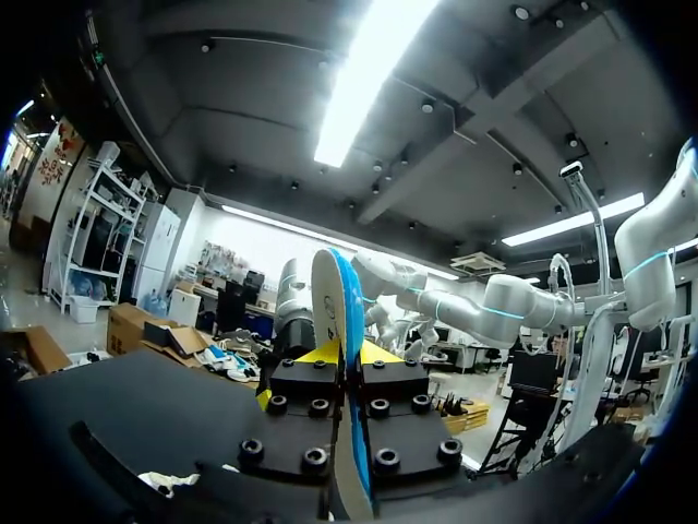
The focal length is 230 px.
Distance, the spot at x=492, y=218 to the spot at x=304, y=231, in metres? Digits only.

4.019

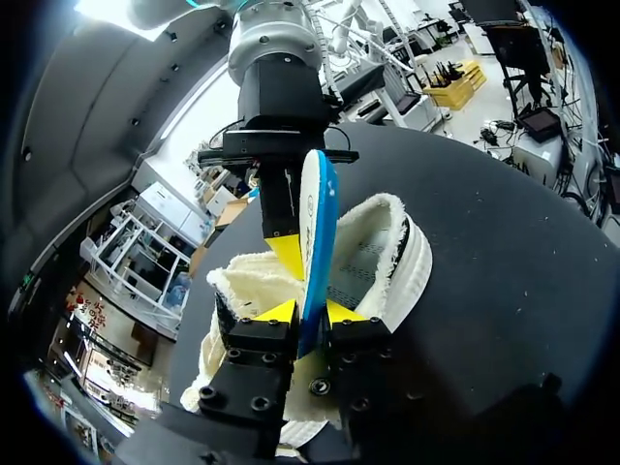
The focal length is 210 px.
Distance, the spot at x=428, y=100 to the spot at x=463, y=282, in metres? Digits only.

1.782

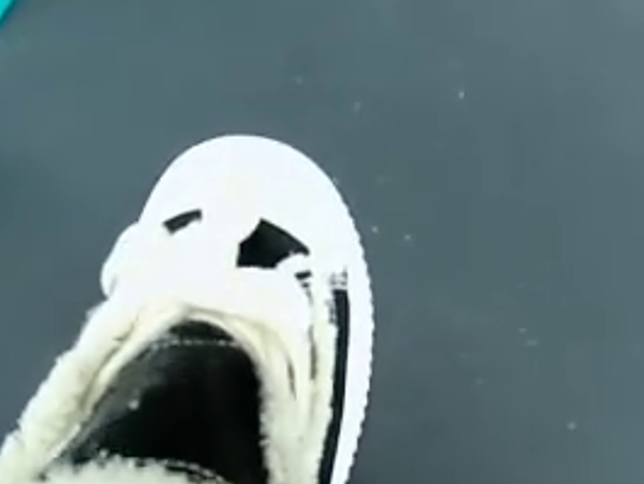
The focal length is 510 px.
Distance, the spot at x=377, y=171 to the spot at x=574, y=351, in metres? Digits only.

0.127

